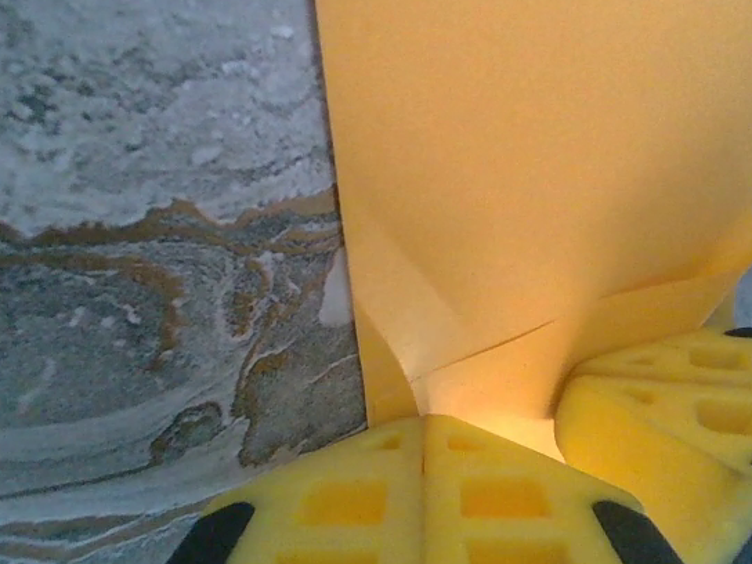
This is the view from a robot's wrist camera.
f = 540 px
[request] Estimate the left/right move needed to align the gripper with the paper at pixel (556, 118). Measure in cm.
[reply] 2.0 centimetres right
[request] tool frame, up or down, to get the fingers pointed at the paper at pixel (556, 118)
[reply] up
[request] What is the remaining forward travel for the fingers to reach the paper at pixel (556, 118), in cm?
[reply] 1.3 centimetres
